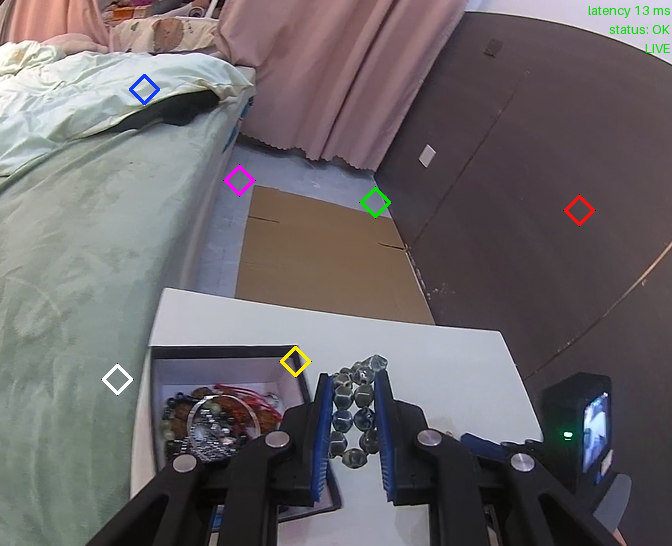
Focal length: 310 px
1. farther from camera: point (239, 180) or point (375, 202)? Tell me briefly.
Of point (239, 180) and point (375, 202), the one with the larger depth is point (375, 202).
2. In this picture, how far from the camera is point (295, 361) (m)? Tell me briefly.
From the viewpoint of this photo, point (295, 361) is 0.206 metres away.
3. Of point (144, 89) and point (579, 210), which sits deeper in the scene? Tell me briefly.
Measured from the camera, the farther of point (144, 89) and point (579, 210) is point (579, 210).
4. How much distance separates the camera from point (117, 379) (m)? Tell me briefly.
Relative to the camera, point (117, 379) sits at a depth of 0.193 metres.
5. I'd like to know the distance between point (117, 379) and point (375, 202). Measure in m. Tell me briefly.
Straight-line distance, point (117, 379) to point (375, 202): 1.506 metres.
